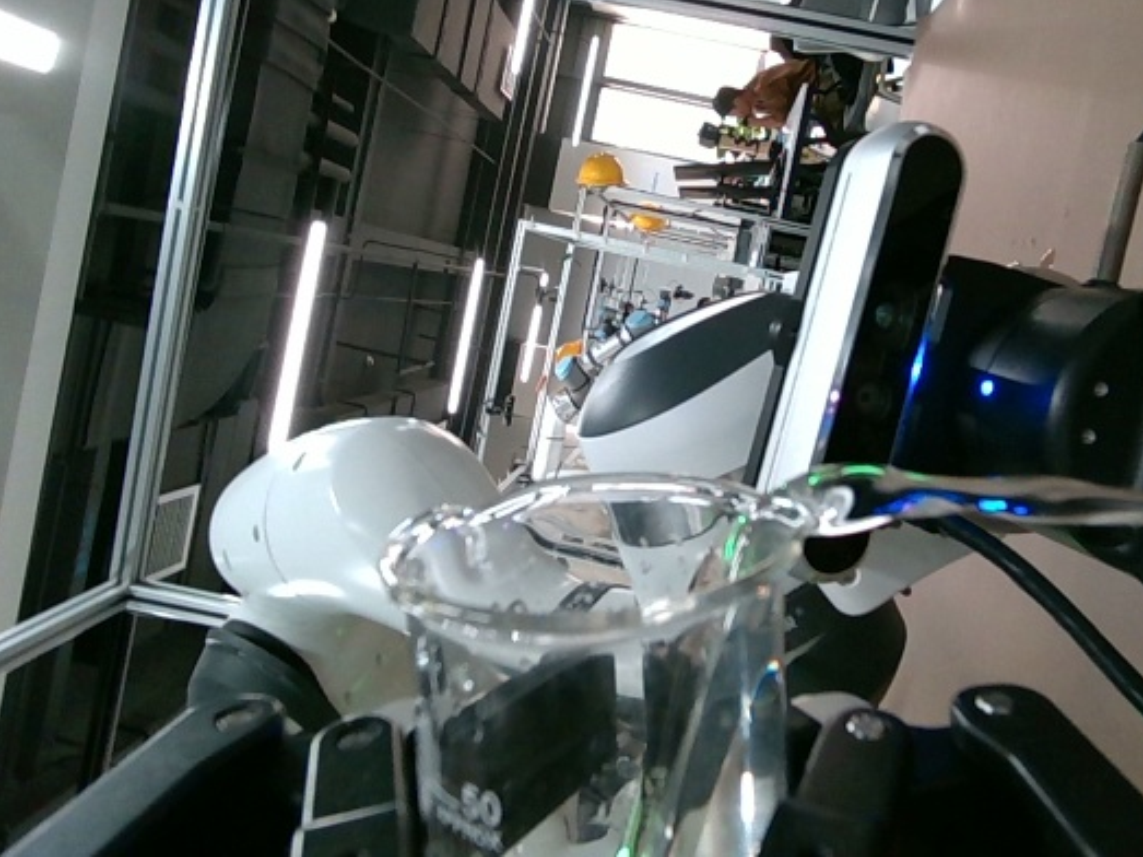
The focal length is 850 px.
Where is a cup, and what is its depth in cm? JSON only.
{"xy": [595, 615], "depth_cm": 10.0}
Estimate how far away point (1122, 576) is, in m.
0.491
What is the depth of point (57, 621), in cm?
122.4
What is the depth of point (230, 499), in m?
0.450
